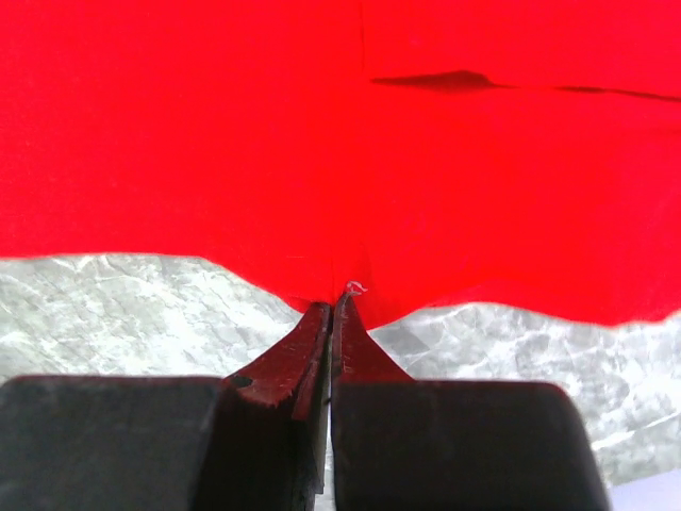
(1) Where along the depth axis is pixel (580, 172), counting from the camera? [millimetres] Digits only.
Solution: 175
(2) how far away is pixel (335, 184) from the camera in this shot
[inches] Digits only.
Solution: 6.9
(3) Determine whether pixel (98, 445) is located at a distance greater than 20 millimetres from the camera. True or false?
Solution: true
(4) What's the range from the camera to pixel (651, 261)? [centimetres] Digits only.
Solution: 18.8
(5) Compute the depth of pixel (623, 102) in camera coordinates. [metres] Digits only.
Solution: 0.165
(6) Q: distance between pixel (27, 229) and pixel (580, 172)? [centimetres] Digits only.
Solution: 23.6
